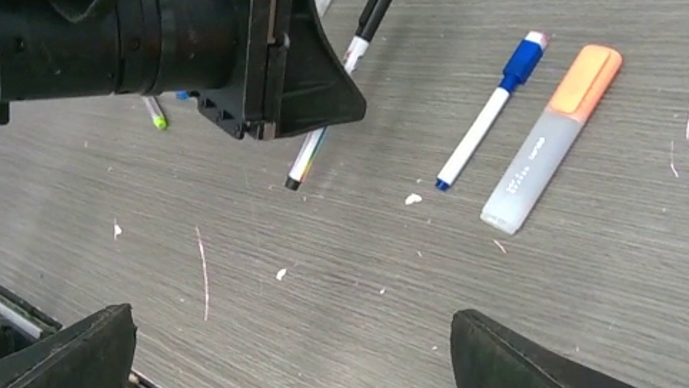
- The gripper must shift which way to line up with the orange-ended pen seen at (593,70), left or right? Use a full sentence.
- Measured against the claw, the orange-ended pen seen at (593,70) lies right.
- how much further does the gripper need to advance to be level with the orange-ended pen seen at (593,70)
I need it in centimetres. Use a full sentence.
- Counting only the direction the gripper points, the orange-ended pen seen at (593,70) is ahead of the jaw tips by 19.4 centimetres.
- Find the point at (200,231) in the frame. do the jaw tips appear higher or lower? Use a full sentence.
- The jaw tips are lower in the frame.
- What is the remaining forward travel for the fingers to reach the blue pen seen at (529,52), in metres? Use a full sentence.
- Depth-wise, along the approach, the blue pen seen at (529,52) lies in front of the fingers by 0.227 metres.
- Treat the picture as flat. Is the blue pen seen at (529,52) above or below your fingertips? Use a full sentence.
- The blue pen seen at (529,52) appears above the fingertips in the picture.
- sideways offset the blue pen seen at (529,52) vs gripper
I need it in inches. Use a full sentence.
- The sideways correction needed to align the end effector with the blue pen seen at (529,52) is 5.6 inches right.
